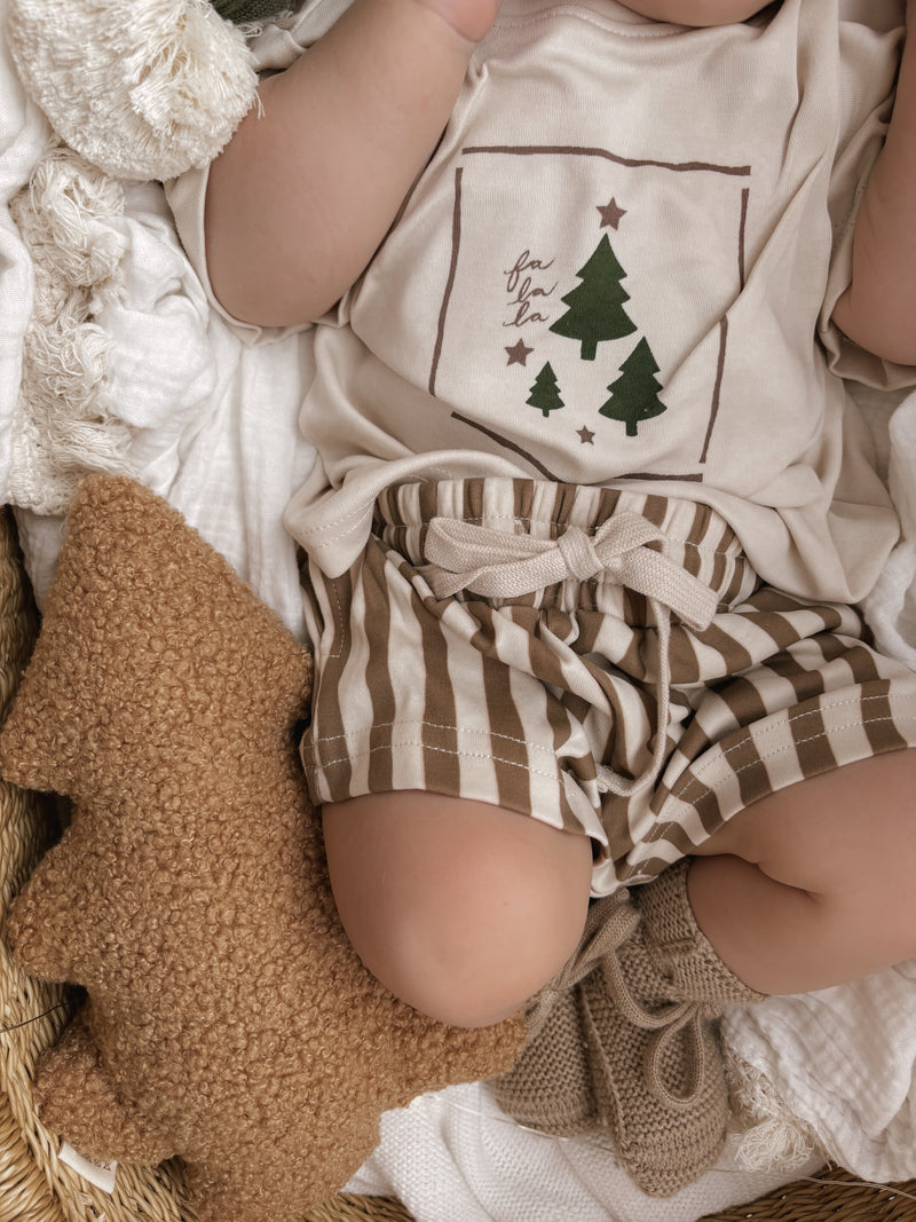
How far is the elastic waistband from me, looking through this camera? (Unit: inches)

23.2

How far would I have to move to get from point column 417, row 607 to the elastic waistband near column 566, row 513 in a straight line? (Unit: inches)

2.6

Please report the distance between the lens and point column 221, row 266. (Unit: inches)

22.8

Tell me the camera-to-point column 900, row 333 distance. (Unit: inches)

23.6

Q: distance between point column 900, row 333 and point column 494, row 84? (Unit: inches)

7.0

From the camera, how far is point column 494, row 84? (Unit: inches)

23.0

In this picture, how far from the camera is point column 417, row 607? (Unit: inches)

23.2

